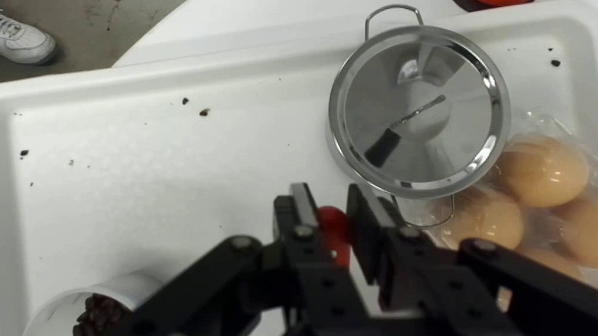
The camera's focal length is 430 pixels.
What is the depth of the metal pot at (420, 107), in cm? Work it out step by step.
Physical span ≈ 9.8 cm
Edges: (348, 58), (488, 169)
Span in the image = √((488 − 348)² + (169 − 58)²) = 179 px
Distance from the camera = focal length × physical span / span in the image = 430 × 9.8 / 179 = 23.5 cm
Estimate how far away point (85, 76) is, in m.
0.311
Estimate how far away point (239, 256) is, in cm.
11.3
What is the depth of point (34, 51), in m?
1.129
